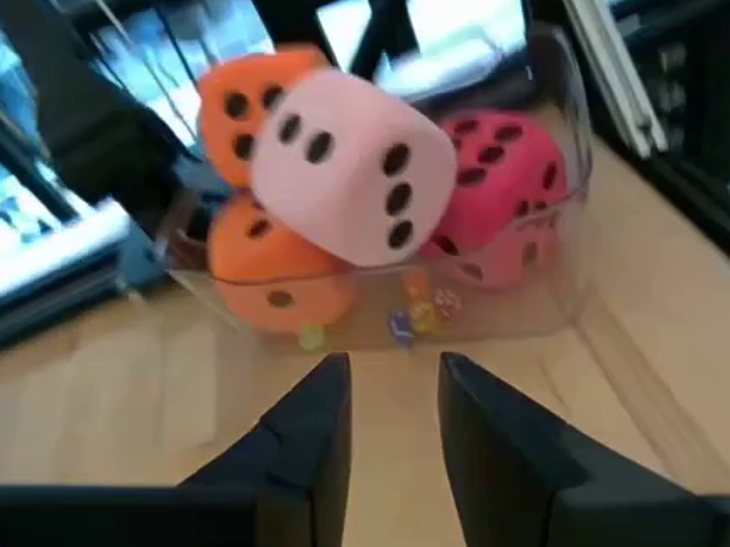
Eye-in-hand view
| the spot at pixel (534, 48) z-depth (centimeters) | 42.8 |
| which nearer the spot at pixel (664, 4) vs the spot at pixel (244, 168) | spot at pixel (244, 168) |
| sensor-to-spot at pixel (485, 485) distance (centimeters) | 7.9 |
| real distance the spot at pixel (485, 485) to the spot at pixel (664, 4) (centimeters) | 52.4 |
| the spot at pixel (637, 405) observed depth (centimeters) | 29.2 |
